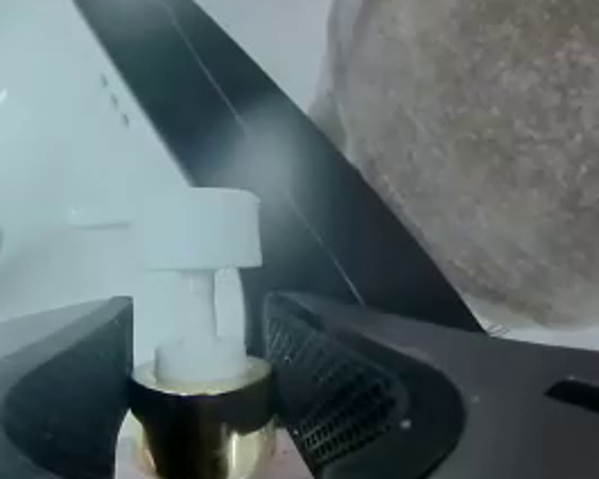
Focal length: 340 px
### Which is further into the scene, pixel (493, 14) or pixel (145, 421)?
Pixel (493, 14).

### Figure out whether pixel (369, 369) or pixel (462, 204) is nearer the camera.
Pixel (369, 369).

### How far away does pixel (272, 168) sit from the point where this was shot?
Approx. 8.0 inches.

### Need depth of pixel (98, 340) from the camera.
Approx. 2.9 inches.

